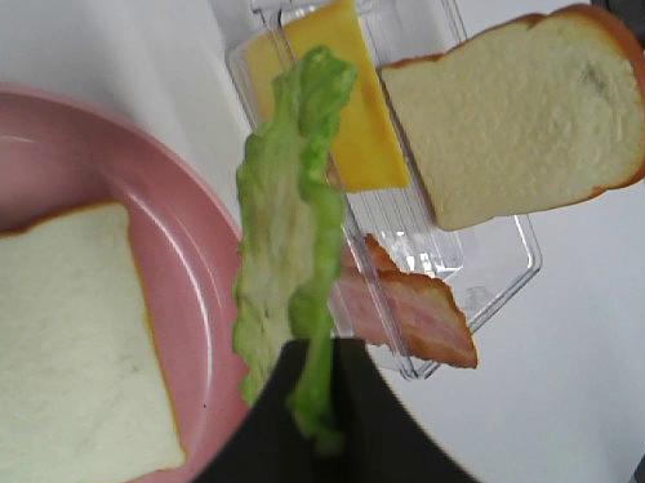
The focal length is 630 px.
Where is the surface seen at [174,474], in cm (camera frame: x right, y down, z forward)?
(-6.1, 9.6, 26.7)

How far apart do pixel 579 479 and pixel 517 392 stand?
0.345 feet

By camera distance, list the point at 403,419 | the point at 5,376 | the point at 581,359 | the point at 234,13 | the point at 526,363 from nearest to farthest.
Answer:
the point at 403,419, the point at 5,376, the point at 234,13, the point at 526,363, the point at 581,359

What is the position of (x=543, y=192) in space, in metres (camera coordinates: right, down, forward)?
(0.117, -0.026, 0.339)

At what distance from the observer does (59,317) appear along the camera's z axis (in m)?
0.222

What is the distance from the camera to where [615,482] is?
52.9 cm

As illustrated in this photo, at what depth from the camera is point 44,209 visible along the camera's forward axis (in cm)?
24.0

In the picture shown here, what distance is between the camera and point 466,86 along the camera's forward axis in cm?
34.1

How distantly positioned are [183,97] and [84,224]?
0.089 m

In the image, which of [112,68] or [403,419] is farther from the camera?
[112,68]

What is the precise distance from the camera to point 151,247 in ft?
0.859

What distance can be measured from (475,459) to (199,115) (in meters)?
0.275

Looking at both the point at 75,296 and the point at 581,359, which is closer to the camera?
the point at 75,296

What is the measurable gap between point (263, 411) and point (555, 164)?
278 millimetres

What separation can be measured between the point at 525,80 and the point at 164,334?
0.213 m

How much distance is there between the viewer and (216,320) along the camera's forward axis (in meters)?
0.277

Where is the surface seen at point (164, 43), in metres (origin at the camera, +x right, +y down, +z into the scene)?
(-0.072, -0.091, 0.289)

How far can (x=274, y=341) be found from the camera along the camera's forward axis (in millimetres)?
143

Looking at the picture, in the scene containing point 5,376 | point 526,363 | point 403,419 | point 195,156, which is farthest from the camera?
point 526,363

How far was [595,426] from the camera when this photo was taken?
1.685 ft

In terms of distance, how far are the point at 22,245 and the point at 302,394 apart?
0.158m

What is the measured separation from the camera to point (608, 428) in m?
0.527

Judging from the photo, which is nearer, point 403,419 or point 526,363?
point 403,419
